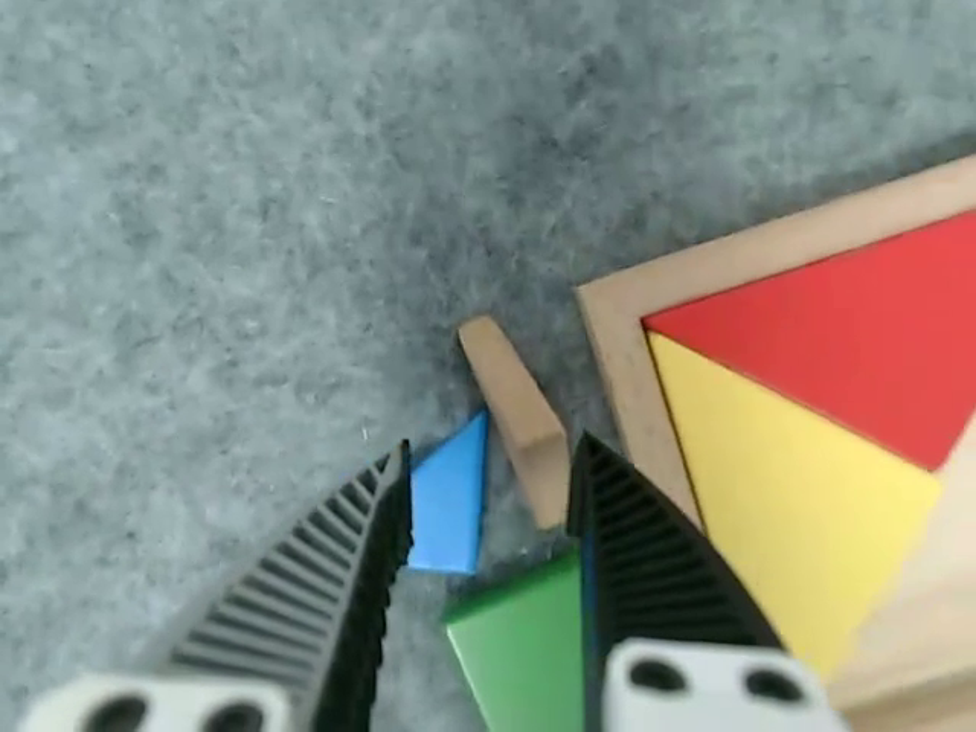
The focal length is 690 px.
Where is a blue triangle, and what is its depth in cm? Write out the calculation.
Location: (450, 497)
Edges: (441, 572), (451, 437)
Apparent size = √((451 − 441)² + (572 − 437)²) = 135 px
Real size ≈ 2.7 cm
Distance = focal length × real size / apparent size = 690 × 2.7 / 135 = 13.8 cm
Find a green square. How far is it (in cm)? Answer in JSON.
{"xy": [528, 650], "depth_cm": 13.8}
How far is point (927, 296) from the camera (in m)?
0.124
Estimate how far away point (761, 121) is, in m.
0.132
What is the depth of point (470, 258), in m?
0.136
